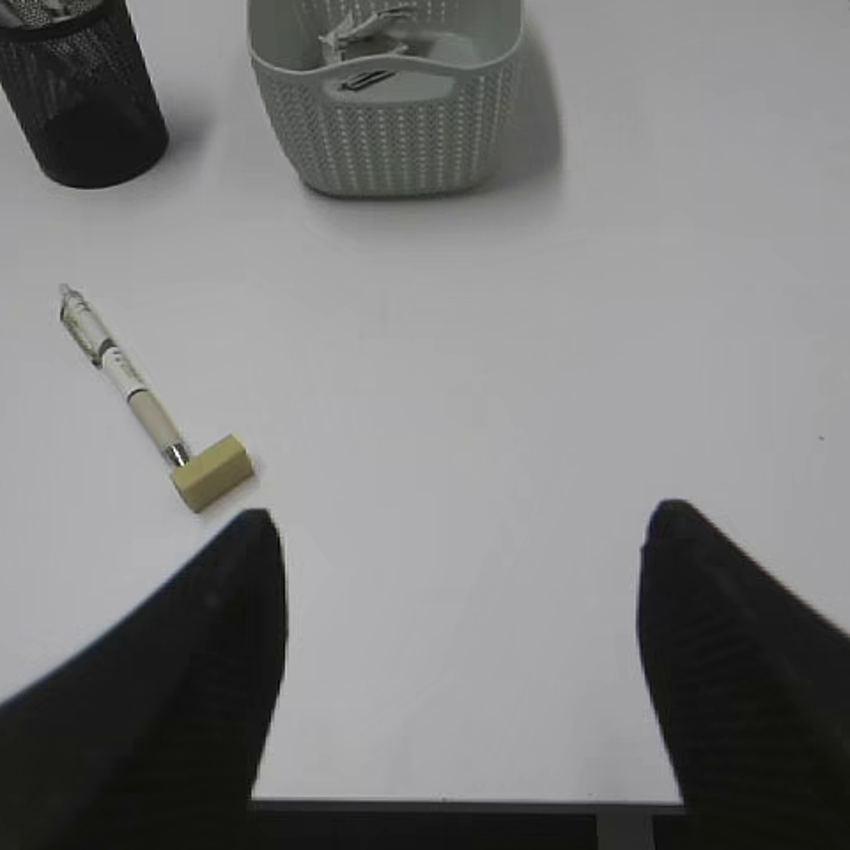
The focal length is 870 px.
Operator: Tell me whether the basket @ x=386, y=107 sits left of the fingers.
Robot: yes
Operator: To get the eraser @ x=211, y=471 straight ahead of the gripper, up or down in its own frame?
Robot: down
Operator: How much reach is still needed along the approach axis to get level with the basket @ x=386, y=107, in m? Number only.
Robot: 0.36
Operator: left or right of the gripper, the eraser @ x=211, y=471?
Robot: left
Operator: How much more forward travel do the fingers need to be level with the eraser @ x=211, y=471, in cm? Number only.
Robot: 23
